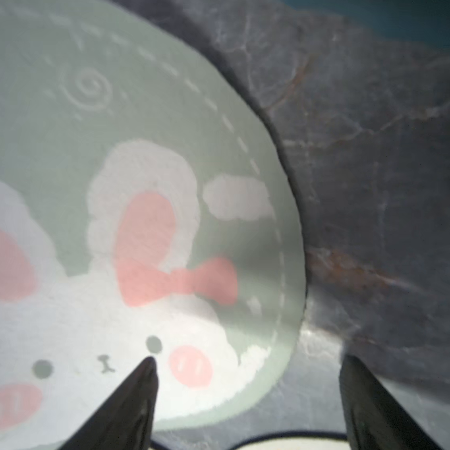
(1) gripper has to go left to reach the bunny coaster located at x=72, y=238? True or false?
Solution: True.
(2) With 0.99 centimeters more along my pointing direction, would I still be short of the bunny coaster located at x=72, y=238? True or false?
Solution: True.
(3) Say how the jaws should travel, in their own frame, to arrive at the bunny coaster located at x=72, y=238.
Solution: Left: 6.6 centimeters, up: 3.9 centimeters, forward: 2.4 centimeters.
